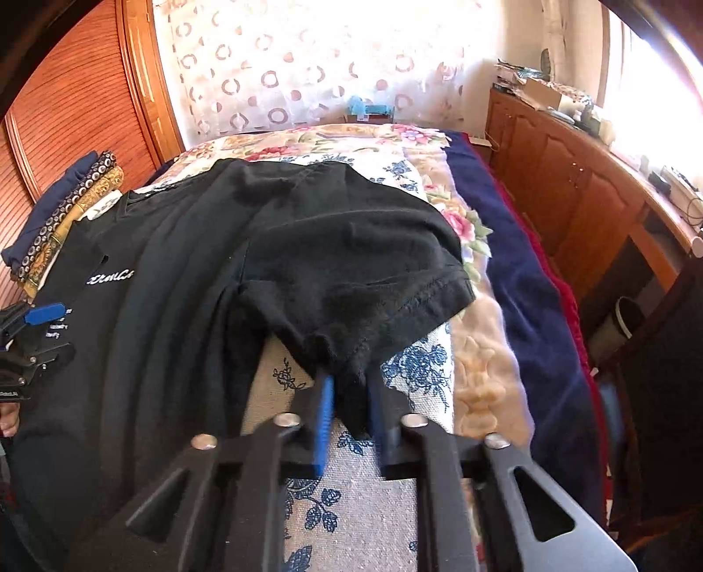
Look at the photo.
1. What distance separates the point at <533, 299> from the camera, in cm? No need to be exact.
About 44 cm
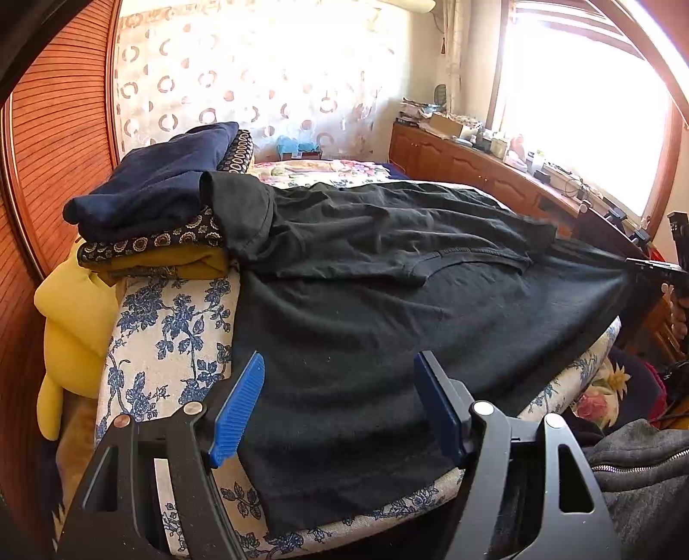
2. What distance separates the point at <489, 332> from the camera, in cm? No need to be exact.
About 20 cm
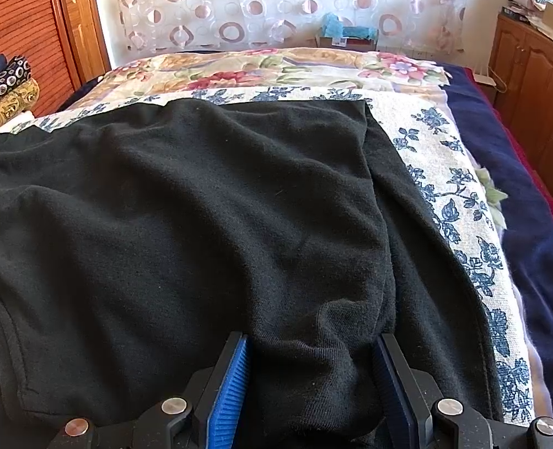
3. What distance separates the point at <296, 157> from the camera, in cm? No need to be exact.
About 18 cm
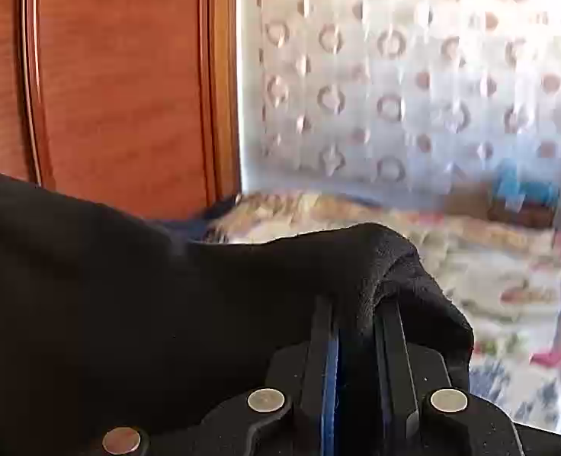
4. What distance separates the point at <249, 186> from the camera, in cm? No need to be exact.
About 274 cm
